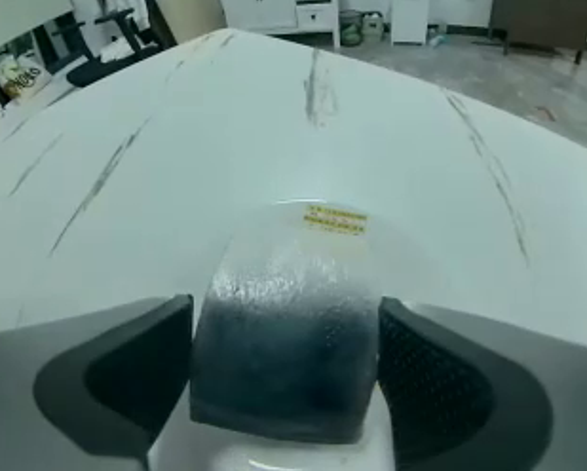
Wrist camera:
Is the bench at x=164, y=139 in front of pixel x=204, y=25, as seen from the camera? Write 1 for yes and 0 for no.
1

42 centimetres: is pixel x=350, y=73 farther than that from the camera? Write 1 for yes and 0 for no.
0

